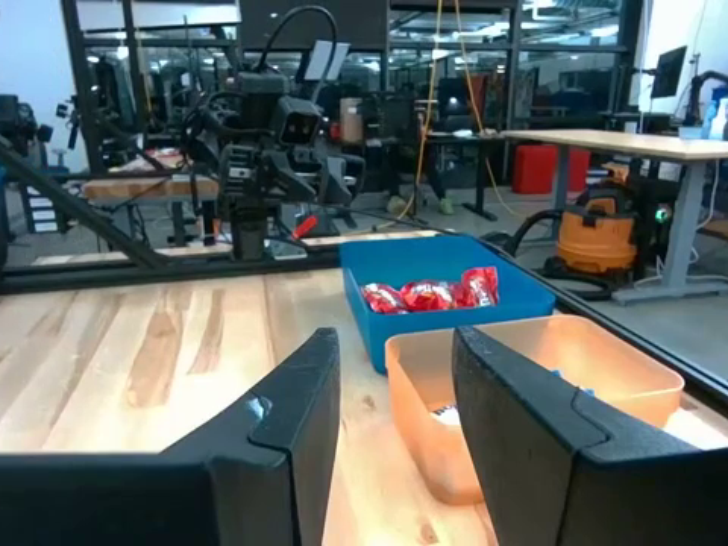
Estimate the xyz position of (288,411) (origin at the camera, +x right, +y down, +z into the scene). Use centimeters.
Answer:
(-1.0, 1.9, 6.8)

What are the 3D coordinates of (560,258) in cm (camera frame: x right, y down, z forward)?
(121.7, -9.0, 305.7)

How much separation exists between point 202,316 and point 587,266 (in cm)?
278.9

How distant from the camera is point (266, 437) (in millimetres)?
61

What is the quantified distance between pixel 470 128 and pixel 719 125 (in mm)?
1929

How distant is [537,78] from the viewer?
458.4 cm

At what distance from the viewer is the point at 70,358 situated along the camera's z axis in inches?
19.62

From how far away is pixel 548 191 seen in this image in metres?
4.99

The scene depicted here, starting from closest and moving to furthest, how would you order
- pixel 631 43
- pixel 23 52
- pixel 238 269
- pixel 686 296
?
pixel 238 269
pixel 686 296
pixel 23 52
pixel 631 43

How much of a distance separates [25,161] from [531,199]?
475.8 centimetres

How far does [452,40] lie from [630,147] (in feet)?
7.77

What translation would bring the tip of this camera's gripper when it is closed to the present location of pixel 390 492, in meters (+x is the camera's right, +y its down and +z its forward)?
(0.008, 0.128, 0.220)

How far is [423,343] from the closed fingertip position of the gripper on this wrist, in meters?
0.30

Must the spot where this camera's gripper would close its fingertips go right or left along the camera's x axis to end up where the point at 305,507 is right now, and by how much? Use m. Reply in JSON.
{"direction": "left", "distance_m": 0.018}

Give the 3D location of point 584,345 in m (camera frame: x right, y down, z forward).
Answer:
(0.187, 0.061, 0.419)

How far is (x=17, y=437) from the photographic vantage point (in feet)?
1.25

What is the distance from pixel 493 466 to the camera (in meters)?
0.09

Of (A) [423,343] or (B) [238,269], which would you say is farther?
(B) [238,269]

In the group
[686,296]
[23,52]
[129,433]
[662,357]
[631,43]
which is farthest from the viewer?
[631,43]

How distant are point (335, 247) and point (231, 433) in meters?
0.75

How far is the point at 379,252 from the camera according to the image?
2.225 ft

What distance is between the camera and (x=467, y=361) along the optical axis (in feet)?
0.33

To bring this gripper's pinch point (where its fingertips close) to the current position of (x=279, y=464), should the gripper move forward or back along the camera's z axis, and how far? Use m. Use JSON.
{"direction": "back", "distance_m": 0.055}

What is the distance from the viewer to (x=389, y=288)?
641 millimetres

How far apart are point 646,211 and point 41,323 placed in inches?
123.49

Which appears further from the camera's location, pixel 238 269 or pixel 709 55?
pixel 709 55

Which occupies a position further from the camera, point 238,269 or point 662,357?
point 238,269
